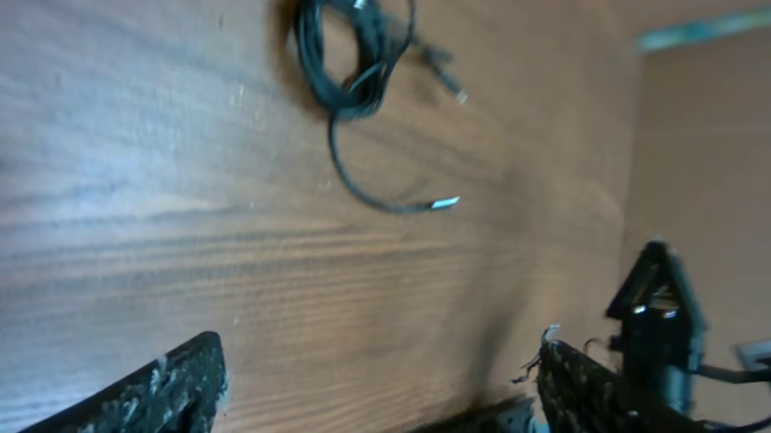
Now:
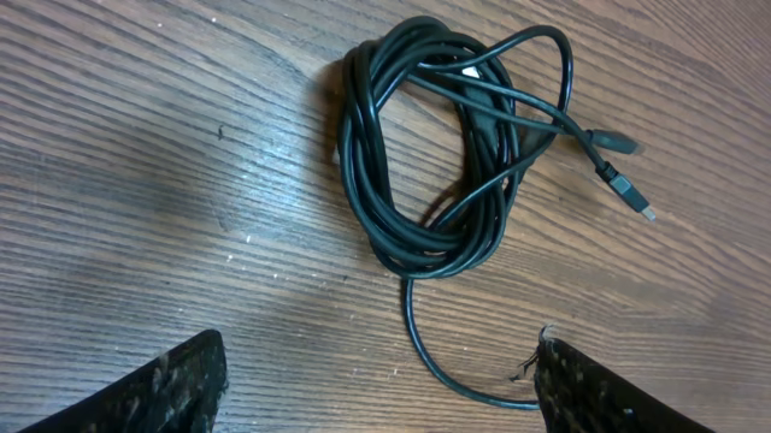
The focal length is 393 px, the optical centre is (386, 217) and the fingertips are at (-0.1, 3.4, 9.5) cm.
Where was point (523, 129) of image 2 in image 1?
[391, 39]
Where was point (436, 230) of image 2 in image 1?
[347, 95]
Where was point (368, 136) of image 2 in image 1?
[314, 24]
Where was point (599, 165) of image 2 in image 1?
[434, 65]
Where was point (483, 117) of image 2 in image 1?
[369, 29]
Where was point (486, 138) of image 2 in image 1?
[371, 43]
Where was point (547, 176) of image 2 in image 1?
[406, 76]
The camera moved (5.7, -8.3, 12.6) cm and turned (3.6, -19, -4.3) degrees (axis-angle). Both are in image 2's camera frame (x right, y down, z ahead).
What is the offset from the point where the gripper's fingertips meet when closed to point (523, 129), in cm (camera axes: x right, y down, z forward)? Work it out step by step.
Match in image 1: (391, 39)
Lens distortion: small
With the camera's turn undone = (391, 39) rotated by (-3.6, 19, 4.3) degrees = (538, 63)
Shift in y = 63 - 129 = -66 px
Pixels from centre = 63 - 217 = -154 px
Depth = (focal length * move down - pixels from centre * move ahead) / shift = (393 * (-8.3) - (-154) * 12.6) / (-66) = (-3261.9 - (-1940.4)) / (-66) = -1321.5 / (-66) = 20.0 cm
Right of the camera = (x - centre x) * depth / focal length = (523 - 386) * 20.0 / 393 = 7.0 cm
Down from the camera = (y - centre y) * depth / focal length = (129 - 217) * 20.0 / 393 = -4.5 cm
From the fingertips = (right, down, depth) - fingertips = (7.0, -4.5, 20.0) - (-0.1, 3.4, 9.5) = (7.1, -7.9, 10.5) cm
Would closing now pinch that exact spot? no
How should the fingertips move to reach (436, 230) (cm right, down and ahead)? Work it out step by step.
Match in image 1: (347, 95)
Lens distortion: small
With the camera's turn undone = (347, 95) rotated by (-3.6, 19, 4.3) degrees = (487, 121)
Shift in y = 121 - 230 = -109 px
Pixels from centre = 121 - 217 = -96 px
Depth = (focal length * move down - pixels from centre * move ahead) / shift = (393 * (-8.3) - (-96) * 12.6) / (-109) = (-3261.9 - (-1209.6)) / (-109) = -2052.3 / (-109) = 18.8 cm
Right of the camera = (x - centre x) * depth / focal length = (436 - 386) * 18.8 / 393 = 2.4 cm
Down from the camera = (y - centre y) * depth / focal length = (230 - 217) * 18.8 / 393 = 0.6 cm
From the fingertips = (right, down, depth) - fingertips = (2.4, 0.6, 18.8) - (-0.1, 3.4, 9.5) = (2.5, -2.8, 9.3) cm
Would closing now pinch that exact spot? no
